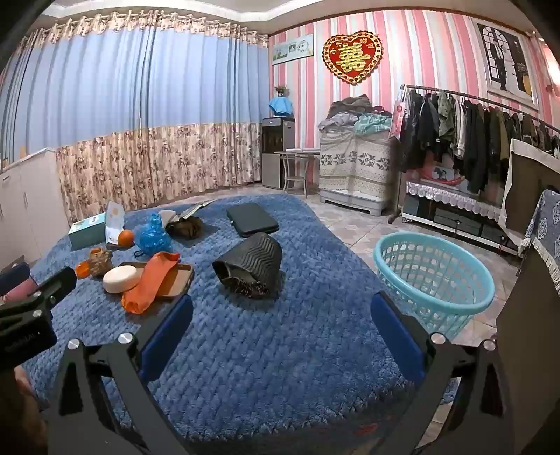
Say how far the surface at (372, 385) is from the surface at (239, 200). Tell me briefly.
About 55 cm apart.
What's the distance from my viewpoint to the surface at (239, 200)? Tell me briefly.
I'd estimate 60 cm.
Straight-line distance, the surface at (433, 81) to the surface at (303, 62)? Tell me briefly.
Roughly 182 cm.
